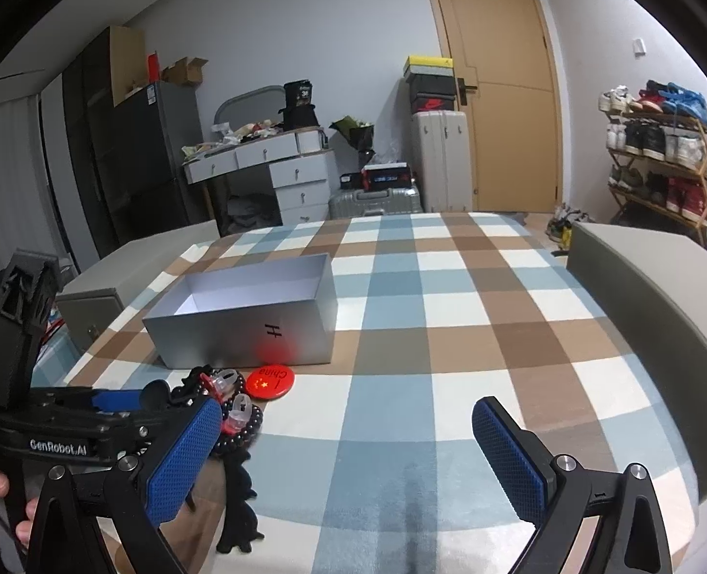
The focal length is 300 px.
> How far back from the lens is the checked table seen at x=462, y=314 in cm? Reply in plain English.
It's roughly 29 centimeters from the lens.
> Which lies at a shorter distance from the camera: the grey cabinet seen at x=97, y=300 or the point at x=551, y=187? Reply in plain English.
The grey cabinet seen at x=97, y=300, by the look of it.
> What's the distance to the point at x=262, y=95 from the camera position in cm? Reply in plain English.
Close to 175 centimeters.
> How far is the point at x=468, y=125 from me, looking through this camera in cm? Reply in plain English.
The camera is 180 centimeters from the point at x=468, y=125.
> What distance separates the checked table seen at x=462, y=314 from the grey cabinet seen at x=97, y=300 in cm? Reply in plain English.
Roughly 64 centimeters.
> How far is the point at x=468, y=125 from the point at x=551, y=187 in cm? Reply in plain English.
It's about 82 centimeters.
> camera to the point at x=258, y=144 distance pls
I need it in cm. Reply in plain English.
Approximately 157 centimeters.
